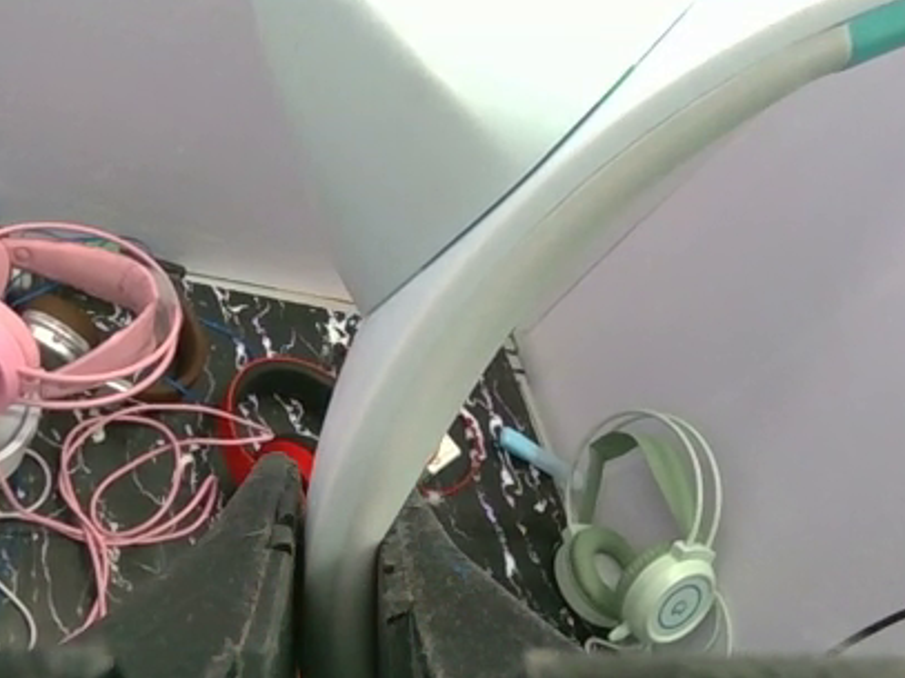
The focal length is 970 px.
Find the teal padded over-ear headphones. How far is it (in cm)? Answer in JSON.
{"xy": [654, 605], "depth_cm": 89.7}
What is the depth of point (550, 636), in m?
0.084
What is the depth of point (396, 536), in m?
0.110
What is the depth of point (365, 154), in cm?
10.5
